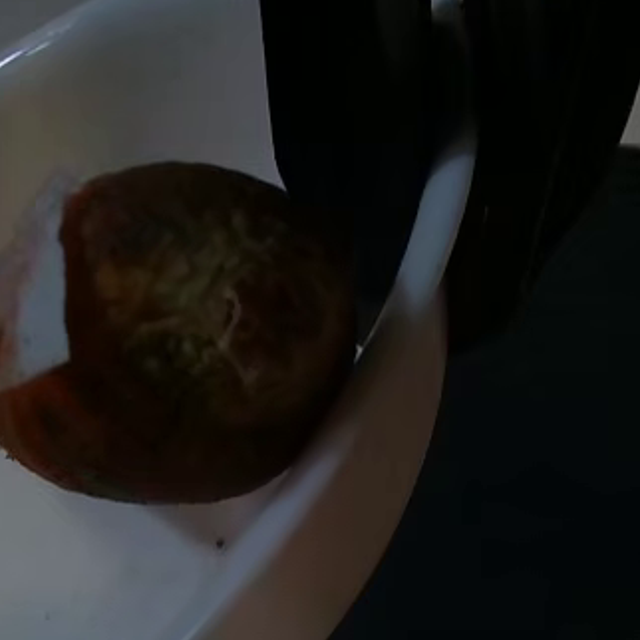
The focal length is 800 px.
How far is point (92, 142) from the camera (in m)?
0.16
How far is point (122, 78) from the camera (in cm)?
15.0
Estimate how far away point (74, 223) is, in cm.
7.5
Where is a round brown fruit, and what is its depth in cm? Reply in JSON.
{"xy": [209, 299], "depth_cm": 7.1}
